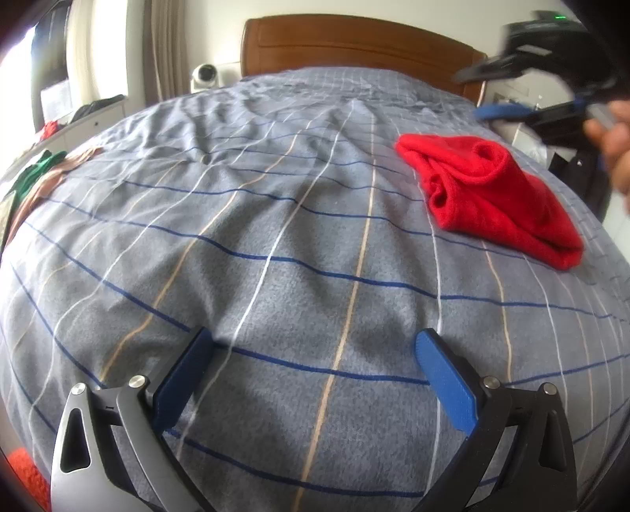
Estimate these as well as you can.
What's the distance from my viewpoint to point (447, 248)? 14.7 centimetres
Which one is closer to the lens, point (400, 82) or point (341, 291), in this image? point (341, 291)
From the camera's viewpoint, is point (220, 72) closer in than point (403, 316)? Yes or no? no
